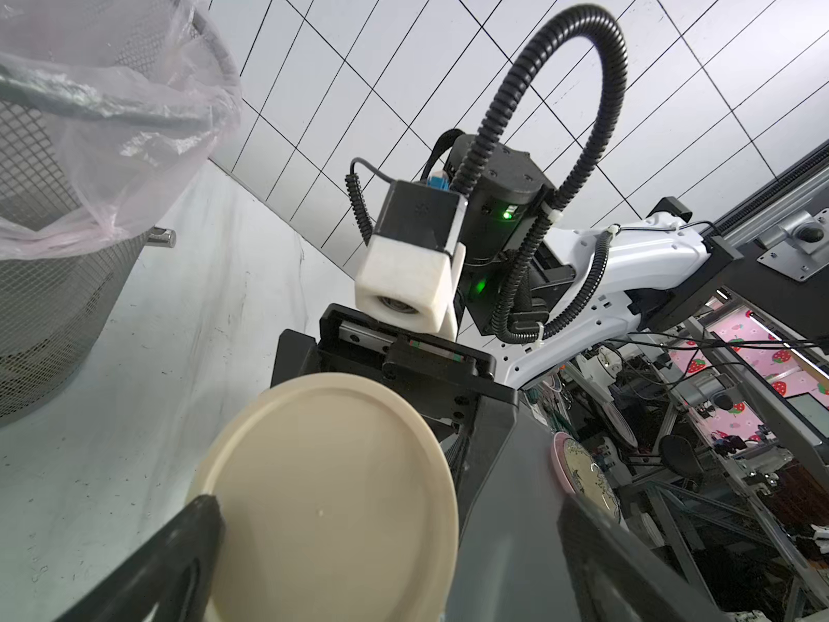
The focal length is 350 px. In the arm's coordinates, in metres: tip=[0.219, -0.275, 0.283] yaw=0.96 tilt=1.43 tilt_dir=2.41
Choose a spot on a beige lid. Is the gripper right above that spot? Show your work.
Beige lid: at (325, 471)
Going straight down, the gripper lands at: (356, 527)
Offset right in the picture ≈ -0.012 m
Offset up in the picture ≈ 0.011 m
Picture right, in the arm's axes = (cos(yaw), sin(yaw)) = (cos(0.96), sin(0.96)) = (0.574, 0.819)
Picture up, in the arm's axes = (-sin(yaw), cos(yaw)) = (-0.819, 0.574)
Move = offset right × picture right + offset up × picture up = -0.012 × (0.574, 0.819) + 0.011 × (-0.819, 0.574) = (-0.016, -0.004) m
Goal = tip + move = (0.219, -0.275) + (-0.016, -0.004) = (0.203, -0.279) m
Length of the move = √((-0.016)² + (-0.004)²) = 0.016 m
Lined up (within 0.02 m)? 0.016 < 0.02, so yes
